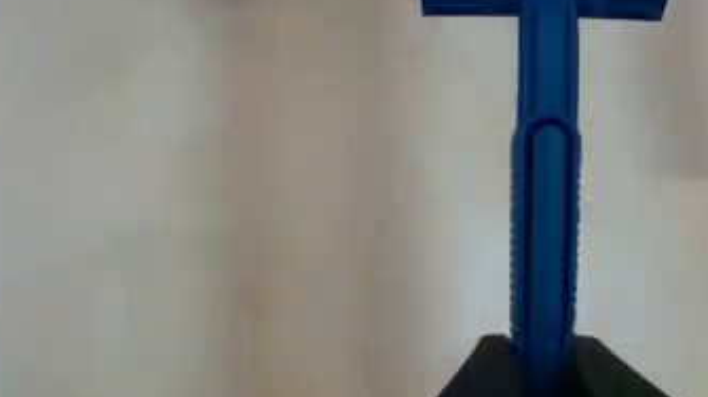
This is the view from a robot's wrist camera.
How much is the distance from the point at (x=449, y=395) to the blue razor near (x=544, y=100)?
4.3 cm
If I'm looking through this camera, how far away is the point at (x=339, y=357)?
24.1 cm
What's the distance between the point at (x=339, y=357) and the point at (x=58, y=203)?
11.0 cm
Please compute the straight-line distance between the point at (x=146, y=281) and the point at (x=108, y=64).
8.0 cm
